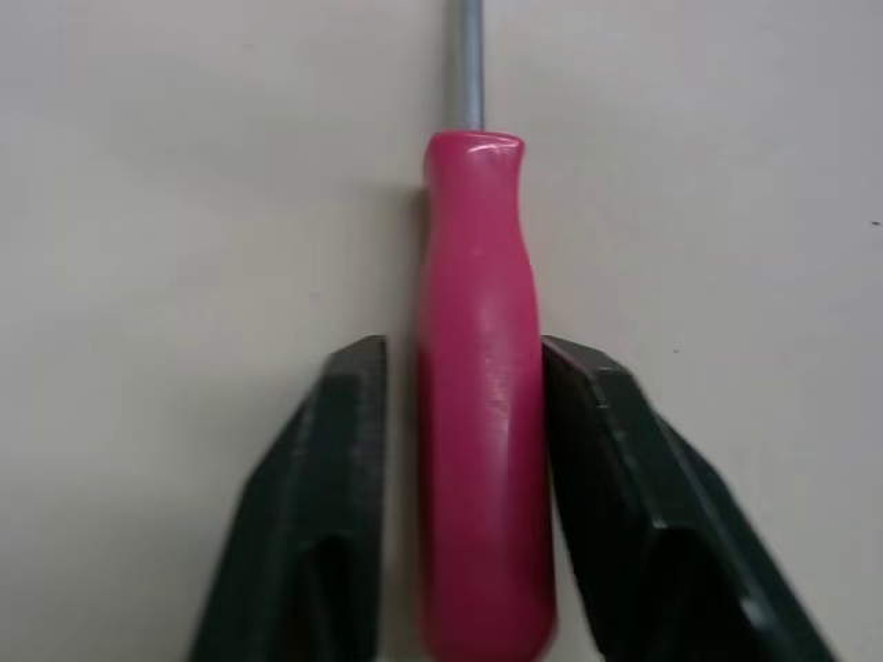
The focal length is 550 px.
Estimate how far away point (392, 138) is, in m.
0.110
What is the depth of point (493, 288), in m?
0.089
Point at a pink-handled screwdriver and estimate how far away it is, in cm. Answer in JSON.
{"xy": [486, 531], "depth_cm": 7.6}
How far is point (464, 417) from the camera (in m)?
0.081
